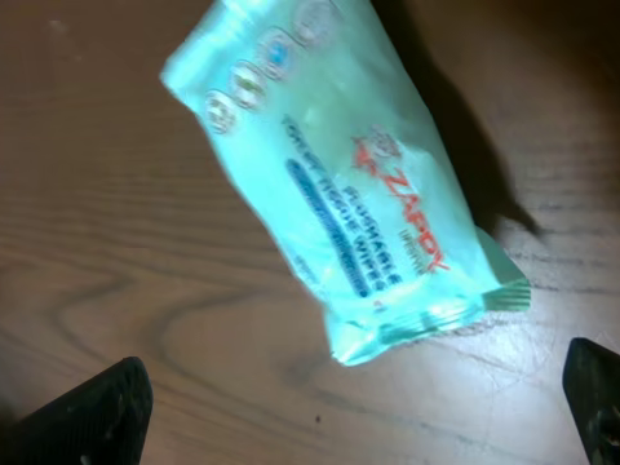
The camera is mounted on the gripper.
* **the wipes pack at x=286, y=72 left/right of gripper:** left
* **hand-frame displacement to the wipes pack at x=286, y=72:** left 0.016 m, up 0.063 m, forward 0.047 m
